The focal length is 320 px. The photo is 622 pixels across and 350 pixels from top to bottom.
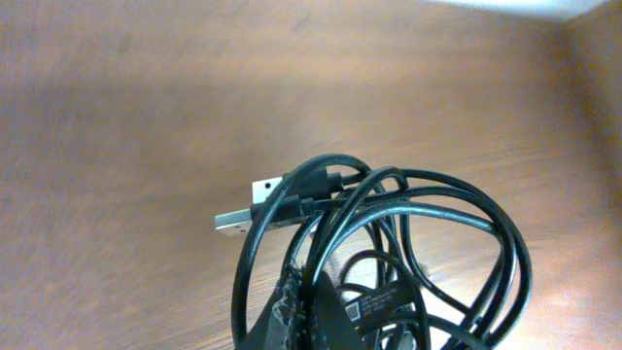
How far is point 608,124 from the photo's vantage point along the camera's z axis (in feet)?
1.857

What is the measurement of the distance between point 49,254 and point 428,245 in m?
0.341

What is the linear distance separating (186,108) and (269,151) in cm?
8.0

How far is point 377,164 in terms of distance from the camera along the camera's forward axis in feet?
1.117

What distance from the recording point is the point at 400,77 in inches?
14.82

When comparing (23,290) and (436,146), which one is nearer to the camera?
(23,290)

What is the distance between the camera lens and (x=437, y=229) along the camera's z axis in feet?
1.186

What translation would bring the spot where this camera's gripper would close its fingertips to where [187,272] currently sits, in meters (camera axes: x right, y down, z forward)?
(-0.097, 0.043, 0.153)

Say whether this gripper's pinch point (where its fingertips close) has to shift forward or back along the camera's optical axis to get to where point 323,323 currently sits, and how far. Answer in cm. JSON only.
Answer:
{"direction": "back", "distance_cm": 3.0}

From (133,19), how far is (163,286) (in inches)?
8.67

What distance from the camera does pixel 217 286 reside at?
0.256 metres

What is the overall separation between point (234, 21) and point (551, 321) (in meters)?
0.535

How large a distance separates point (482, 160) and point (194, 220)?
0.359 metres

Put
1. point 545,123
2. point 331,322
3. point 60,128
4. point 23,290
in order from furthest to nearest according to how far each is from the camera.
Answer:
point 545,123, point 60,128, point 23,290, point 331,322

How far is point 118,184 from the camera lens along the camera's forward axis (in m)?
0.239

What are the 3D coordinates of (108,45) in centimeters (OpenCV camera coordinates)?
(-16.4, -10.5, 25.2)

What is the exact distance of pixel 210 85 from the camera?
0.281 meters

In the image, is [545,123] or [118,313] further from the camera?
[545,123]

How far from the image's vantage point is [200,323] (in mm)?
247

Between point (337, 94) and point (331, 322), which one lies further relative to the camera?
point (337, 94)

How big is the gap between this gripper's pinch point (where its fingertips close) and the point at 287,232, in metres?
0.193

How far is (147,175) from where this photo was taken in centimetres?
24.8

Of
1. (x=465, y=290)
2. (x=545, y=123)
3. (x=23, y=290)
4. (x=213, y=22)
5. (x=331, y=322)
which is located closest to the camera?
(x=331, y=322)

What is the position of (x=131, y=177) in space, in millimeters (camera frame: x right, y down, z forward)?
(-140, 1, 244)

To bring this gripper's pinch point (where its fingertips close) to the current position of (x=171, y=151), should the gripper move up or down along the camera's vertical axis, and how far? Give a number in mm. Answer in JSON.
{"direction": "up", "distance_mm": 54}

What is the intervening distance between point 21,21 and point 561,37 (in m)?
0.737

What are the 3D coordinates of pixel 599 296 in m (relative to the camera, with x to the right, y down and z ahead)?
(0.432, 0.181, 0.470)
